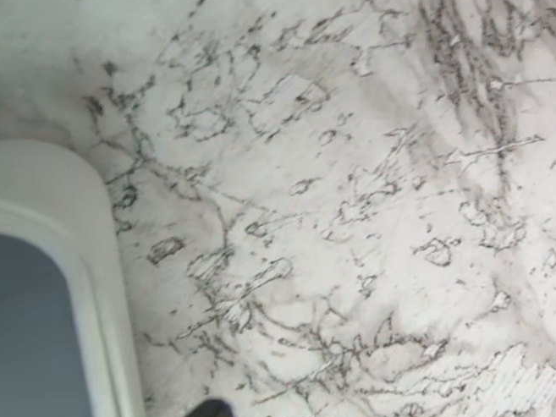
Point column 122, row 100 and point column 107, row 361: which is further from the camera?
Point column 122, row 100.
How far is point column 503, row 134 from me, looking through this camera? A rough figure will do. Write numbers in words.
Twenty-one centimetres.
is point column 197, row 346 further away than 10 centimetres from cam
Yes.
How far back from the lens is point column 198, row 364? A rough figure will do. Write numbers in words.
Twenty-one centimetres.
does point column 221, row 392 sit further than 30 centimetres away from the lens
No.
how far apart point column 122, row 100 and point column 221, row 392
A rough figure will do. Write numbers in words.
Nine centimetres.
